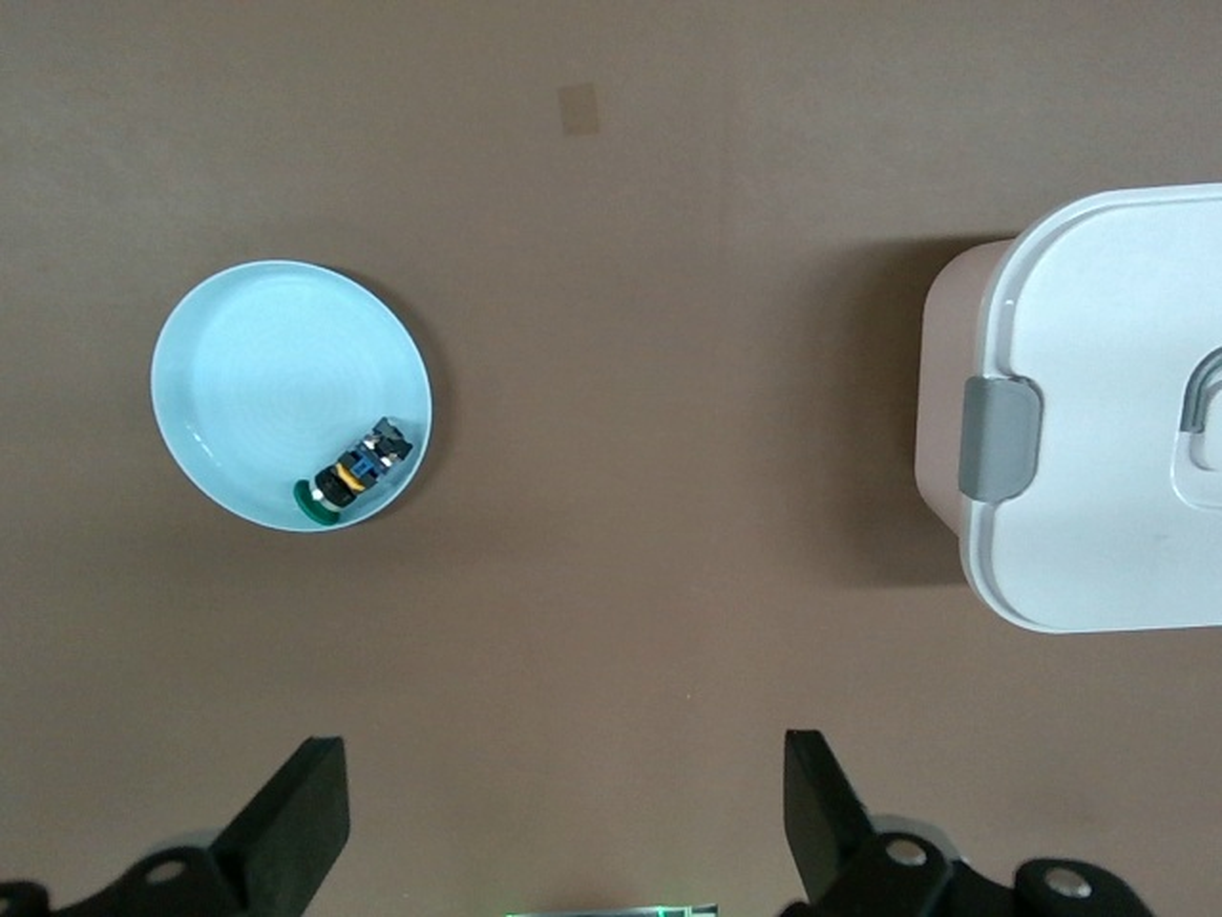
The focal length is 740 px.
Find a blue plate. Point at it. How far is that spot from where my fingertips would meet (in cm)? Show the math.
Where the fingertips would meet: at (570, 746), depth ~ 16.4 cm
Blue plate: at (281, 362), depth ~ 50.4 cm
Ahead = object depth - fingertip depth = 50.4 - 16.4 = 34.0 cm
Right of the fingertips ~ -21.9 cm
Down from the fingertips ~ -13.4 cm
Straight-line distance = sqrt(ahead**2 + right**2 + down**2) = sqrt(34.0**2 + (-21.9)**2 + (-13.4)**2) = 42.6 cm
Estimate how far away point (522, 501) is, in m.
0.541
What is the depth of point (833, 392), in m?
0.529
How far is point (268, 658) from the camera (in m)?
0.567
